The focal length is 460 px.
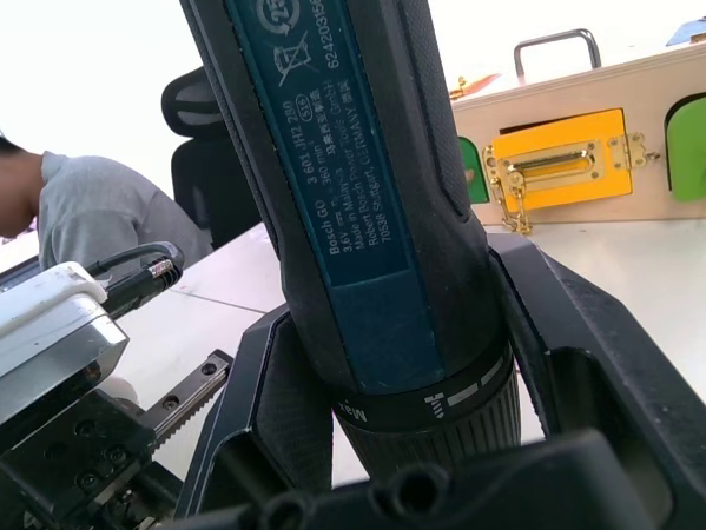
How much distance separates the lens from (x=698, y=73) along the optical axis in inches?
9.92

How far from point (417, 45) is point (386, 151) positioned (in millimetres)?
15

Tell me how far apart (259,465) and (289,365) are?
0.055 feet

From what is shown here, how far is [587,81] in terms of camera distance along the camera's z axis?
0.287m

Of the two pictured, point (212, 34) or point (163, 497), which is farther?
point (163, 497)

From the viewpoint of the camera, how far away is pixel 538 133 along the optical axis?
0.317m

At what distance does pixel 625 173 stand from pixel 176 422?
0.305 m

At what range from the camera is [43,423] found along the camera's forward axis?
121mm

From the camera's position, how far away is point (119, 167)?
2.838 ft

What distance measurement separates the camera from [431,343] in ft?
0.228

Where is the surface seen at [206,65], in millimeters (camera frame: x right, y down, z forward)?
(-20, -27, 62)

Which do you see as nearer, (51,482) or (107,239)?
(51,482)

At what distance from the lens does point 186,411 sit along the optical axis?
0.162 m

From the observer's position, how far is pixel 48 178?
0.860 m

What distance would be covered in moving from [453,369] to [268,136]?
0.044 metres

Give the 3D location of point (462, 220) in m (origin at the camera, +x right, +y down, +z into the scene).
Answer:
(0.016, -0.007, 0.069)

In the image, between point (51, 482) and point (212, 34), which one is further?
point (51, 482)

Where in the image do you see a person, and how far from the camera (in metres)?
(88, 205), 0.814 metres
